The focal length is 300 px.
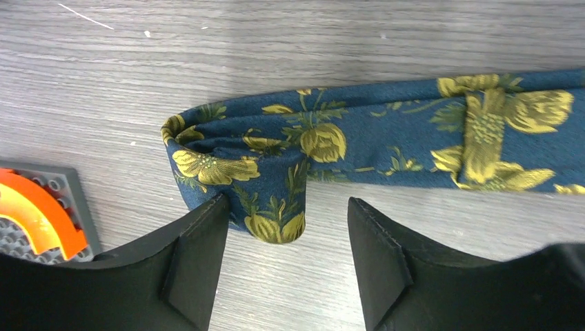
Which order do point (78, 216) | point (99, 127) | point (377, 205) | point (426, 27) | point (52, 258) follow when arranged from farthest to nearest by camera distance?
point (52, 258) > point (78, 216) > point (99, 127) > point (377, 205) > point (426, 27)

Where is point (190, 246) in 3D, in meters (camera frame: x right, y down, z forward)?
(-0.032, 0.025, 0.094)

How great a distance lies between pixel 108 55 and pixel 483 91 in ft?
0.67

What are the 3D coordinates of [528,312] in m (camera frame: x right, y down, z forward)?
(0.033, 0.020, 0.041)

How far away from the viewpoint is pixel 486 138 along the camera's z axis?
0.13m

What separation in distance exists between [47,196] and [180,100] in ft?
0.44

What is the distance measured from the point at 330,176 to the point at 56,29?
189 mm

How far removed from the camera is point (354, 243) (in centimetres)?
13.5

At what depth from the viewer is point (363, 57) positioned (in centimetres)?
14.4

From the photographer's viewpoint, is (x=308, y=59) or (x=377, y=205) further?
(x=377, y=205)

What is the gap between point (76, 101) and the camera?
19.9 centimetres

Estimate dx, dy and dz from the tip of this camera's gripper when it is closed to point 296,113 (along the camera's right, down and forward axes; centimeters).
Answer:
(0.4, -4.5, 0.3)

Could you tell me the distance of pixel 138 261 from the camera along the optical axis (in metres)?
0.07

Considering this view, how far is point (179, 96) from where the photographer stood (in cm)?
17.8

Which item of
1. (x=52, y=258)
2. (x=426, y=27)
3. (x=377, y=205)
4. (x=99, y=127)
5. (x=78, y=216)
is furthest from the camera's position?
(x=52, y=258)

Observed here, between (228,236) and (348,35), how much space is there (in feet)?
0.49

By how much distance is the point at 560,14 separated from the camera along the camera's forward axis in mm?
119

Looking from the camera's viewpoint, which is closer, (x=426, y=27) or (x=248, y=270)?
(x=426, y=27)

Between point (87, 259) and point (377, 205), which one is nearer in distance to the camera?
point (377, 205)

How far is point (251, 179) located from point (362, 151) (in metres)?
0.06

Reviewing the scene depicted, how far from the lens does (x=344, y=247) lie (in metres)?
0.19

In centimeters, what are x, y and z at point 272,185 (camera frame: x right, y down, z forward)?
(-0.8, 0.8, 12.9)

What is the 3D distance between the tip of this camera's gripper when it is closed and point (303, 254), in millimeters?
67

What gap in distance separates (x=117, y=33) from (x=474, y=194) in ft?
0.72

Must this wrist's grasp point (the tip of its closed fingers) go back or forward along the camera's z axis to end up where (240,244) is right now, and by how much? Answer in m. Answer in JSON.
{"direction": "forward", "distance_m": 0.063}

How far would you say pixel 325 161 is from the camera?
15.6cm

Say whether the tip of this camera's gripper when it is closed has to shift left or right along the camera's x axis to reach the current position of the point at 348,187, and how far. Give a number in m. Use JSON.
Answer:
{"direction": "right", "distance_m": 0.035}
